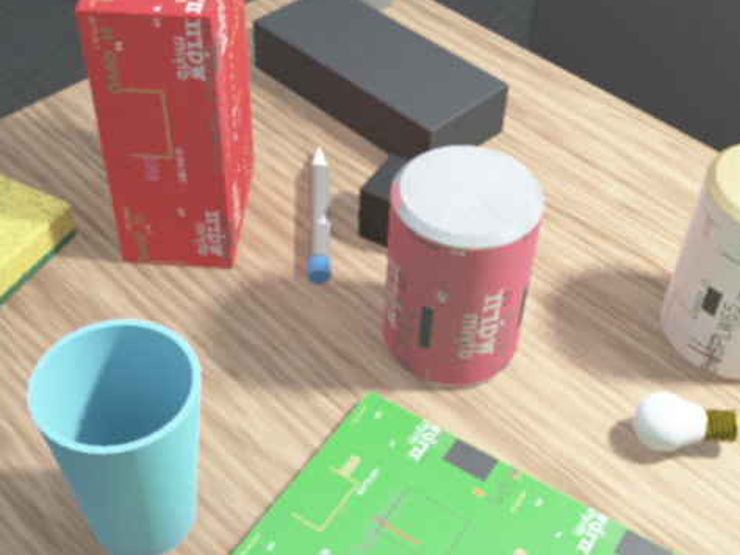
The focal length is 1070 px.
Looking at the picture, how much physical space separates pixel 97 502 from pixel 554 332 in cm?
27.3

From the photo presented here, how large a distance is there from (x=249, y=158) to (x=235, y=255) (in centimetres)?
7.1

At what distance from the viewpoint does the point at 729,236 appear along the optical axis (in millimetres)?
523

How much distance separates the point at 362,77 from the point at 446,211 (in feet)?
0.732

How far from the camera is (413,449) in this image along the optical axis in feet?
1.752

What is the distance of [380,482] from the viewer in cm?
52.0

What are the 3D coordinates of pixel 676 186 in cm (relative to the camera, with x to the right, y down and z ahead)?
(19.7, -5.8, 69.6)

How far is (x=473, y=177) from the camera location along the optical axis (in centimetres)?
52.6

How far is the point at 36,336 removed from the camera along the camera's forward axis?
59.0 centimetres

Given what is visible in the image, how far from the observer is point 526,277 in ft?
1.758

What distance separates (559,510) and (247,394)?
170 millimetres

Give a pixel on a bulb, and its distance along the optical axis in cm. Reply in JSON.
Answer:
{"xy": [681, 422], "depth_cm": 53.1}

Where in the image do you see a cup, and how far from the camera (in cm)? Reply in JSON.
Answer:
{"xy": [119, 407], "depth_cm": 49.6}

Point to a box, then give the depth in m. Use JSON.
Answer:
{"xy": [377, 75], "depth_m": 0.705}

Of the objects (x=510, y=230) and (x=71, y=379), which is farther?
(x=510, y=230)

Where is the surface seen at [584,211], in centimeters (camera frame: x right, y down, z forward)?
(13.4, -4.1, 67.6)

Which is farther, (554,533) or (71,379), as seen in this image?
(554,533)

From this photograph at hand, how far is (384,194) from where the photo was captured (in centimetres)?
62.5

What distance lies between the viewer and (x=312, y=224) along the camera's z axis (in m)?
0.643

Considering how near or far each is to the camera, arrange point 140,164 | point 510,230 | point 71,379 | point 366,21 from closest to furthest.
point 71,379 → point 510,230 → point 140,164 → point 366,21
